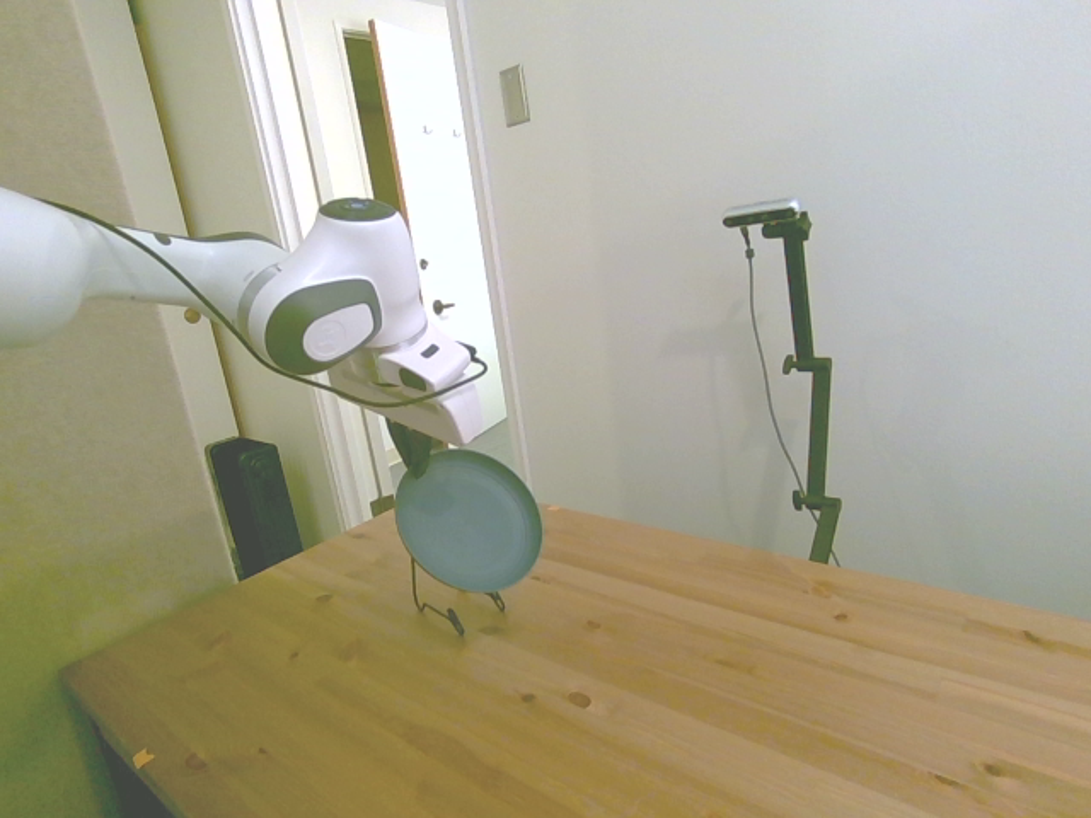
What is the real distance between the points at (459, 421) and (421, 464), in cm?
14.3
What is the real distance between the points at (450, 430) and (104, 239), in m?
0.347
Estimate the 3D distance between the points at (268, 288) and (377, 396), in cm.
20.8
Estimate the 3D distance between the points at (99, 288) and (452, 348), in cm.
30.7
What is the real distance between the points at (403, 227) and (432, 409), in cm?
19.3
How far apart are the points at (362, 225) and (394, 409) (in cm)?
22.9
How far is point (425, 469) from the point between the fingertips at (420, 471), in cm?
1.2
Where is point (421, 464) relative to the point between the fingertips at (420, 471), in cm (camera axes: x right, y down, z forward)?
0.7, -1.1, -2.4
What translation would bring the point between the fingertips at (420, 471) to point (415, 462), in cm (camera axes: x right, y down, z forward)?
-0.1, -1.3, -2.9
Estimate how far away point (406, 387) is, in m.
0.696
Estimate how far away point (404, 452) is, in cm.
80.9
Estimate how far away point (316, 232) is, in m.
0.594
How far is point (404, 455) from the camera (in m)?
0.814
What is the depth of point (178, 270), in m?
0.593
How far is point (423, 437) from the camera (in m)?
0.786
